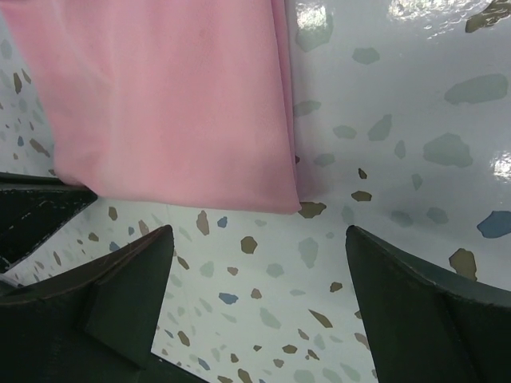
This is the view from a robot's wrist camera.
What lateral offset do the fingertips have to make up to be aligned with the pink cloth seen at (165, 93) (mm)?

Relative to the jaws, the side-to-side position of the pink cloth seen at (165, 93) is 54 mm to the left.

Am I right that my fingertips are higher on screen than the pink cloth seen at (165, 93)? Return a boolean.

False.

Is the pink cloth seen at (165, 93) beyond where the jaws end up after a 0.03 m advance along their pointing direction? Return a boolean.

true

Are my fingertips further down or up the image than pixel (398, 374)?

In the image, the fingertips appear further up.

